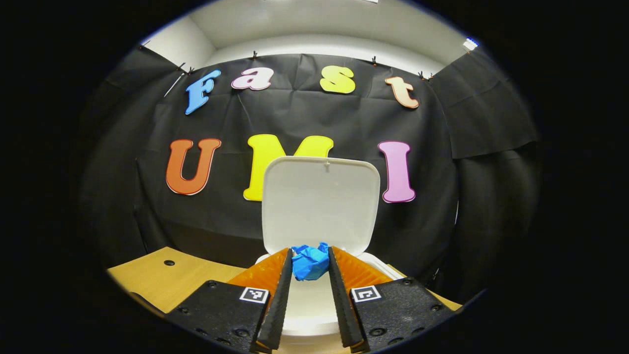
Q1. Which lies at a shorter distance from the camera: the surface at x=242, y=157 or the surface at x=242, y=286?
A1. surface at x=242, y=286

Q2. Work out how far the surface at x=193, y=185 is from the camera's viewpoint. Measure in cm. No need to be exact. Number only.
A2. 55

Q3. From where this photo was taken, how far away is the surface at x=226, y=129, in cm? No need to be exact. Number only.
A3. 63

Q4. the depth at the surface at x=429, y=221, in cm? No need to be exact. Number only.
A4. 56

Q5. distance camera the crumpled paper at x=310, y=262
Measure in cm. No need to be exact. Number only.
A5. 13

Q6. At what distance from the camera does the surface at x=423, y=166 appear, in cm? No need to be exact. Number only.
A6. 63

